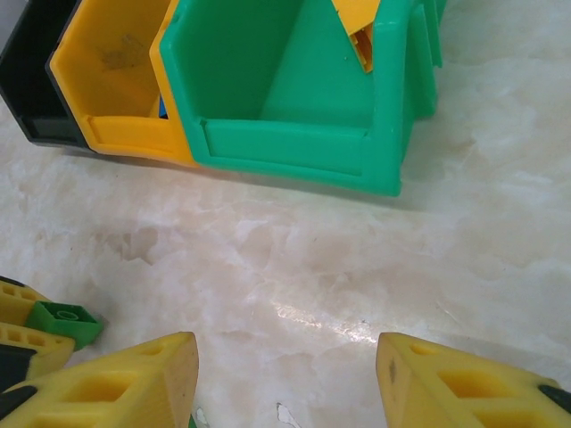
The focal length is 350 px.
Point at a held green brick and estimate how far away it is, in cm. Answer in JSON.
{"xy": [62, 319], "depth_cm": 22.8}
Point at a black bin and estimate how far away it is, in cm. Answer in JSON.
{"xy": [36, 99], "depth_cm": 33.1}
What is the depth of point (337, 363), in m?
0.16
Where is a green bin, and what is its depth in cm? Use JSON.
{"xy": [285, 147], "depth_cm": 16.6}
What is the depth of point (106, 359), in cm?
7.4
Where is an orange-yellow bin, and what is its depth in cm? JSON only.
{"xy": [117, 134], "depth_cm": 24.5}
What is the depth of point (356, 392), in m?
0.15
